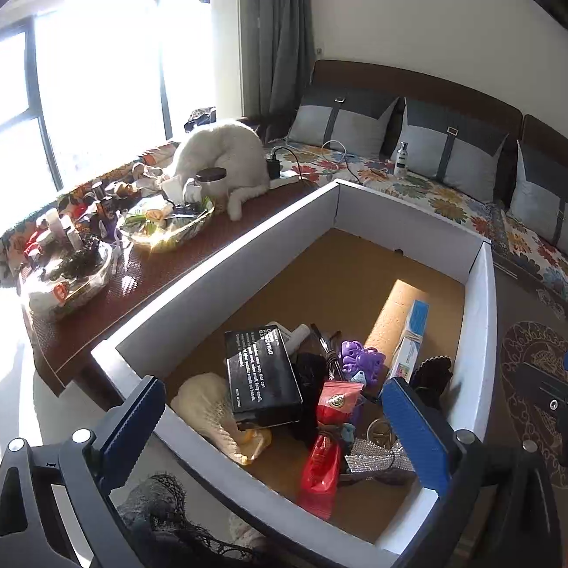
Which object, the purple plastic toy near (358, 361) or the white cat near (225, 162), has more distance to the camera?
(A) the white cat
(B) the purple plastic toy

A

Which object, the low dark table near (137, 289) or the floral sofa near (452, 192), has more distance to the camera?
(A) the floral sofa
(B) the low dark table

A

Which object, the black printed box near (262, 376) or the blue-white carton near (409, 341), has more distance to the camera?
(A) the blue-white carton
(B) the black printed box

A

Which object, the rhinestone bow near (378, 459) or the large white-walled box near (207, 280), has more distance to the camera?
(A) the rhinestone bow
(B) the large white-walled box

B

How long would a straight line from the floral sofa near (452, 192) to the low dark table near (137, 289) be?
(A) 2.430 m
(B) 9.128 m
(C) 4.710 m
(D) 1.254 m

D

